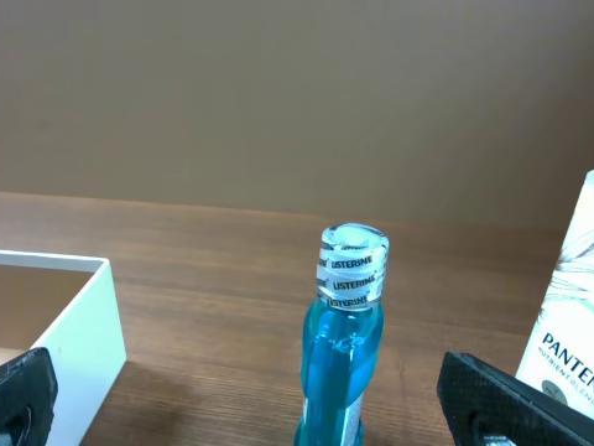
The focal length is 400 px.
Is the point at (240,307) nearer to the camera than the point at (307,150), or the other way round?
The point at (240,307) is in front.
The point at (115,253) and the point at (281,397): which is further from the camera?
The point at (115,253) is more distant.
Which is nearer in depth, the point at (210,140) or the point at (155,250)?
Closer: the point at (155,250)
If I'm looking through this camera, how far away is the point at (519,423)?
Estimated at 2.9 inches.
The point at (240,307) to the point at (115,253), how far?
Roughly 7.8 inches.
